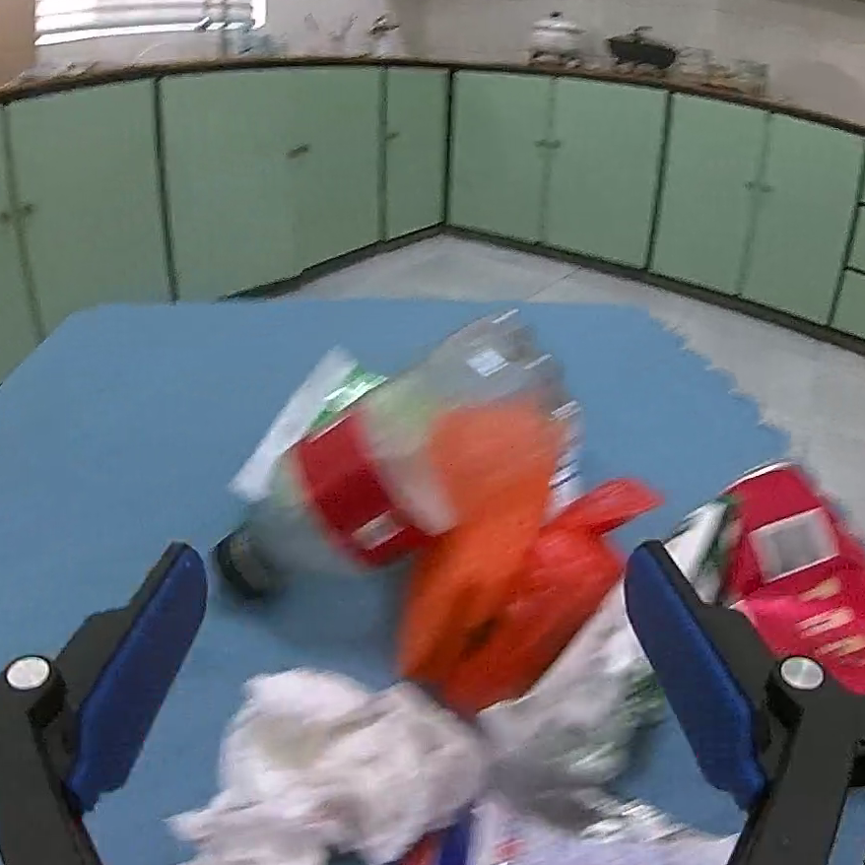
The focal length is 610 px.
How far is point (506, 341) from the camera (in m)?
0.214
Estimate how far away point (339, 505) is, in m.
0.211
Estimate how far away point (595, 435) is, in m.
0.366
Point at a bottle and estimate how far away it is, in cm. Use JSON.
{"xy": [442, 435], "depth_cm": 21.1}
